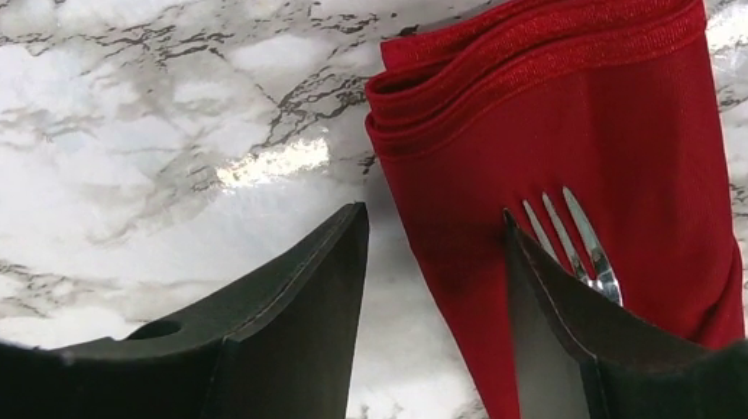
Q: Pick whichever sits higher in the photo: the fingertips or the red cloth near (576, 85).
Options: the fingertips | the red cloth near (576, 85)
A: the red cloth near (576, 85)
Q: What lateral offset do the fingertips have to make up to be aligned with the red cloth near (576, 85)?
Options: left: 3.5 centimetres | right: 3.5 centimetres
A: right: 3.5 centimetres
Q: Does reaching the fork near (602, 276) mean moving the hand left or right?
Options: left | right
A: right
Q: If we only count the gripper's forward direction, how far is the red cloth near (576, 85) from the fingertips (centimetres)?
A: 2.0 centimetres
